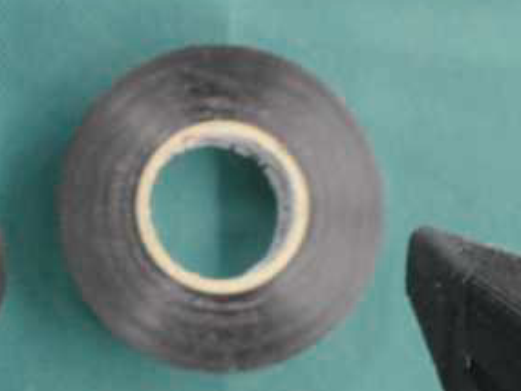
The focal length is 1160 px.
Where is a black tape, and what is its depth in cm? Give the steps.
Position in the image: (192, 327)
Edge pixels: (221, 48), (221, 369)
Apparent size = 369 - 48 = 321 px
Physical size ~ 6.9 cm
Depth = focal length * physical size / apparent size = 1160 * 6.9 / 321 = 24.9 cm
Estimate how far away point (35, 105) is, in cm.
26.5
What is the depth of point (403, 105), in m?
0.28
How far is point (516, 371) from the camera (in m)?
0.12
